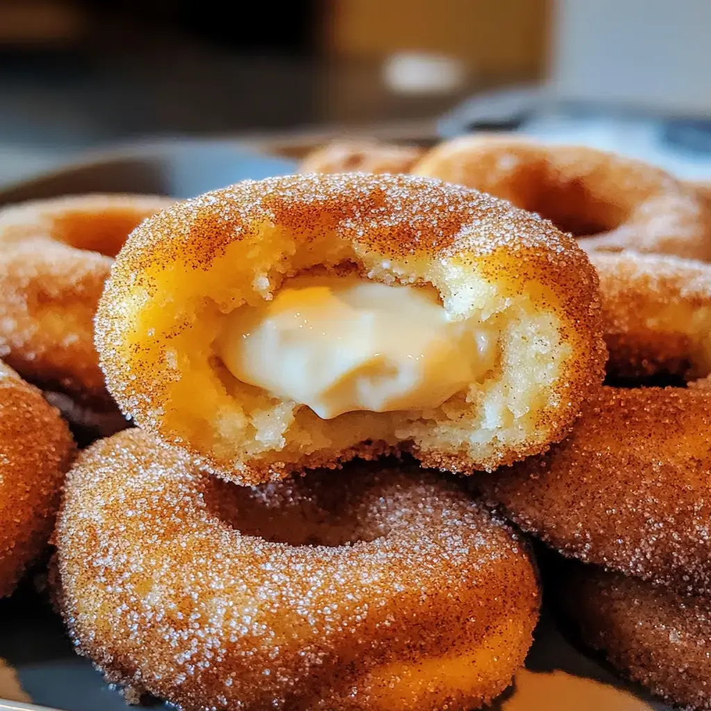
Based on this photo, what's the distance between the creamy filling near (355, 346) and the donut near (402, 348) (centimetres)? 0.7
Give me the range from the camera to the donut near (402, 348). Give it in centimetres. 18.7
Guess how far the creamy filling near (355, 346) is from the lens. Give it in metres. 0.187
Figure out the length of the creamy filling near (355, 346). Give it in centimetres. 4.1
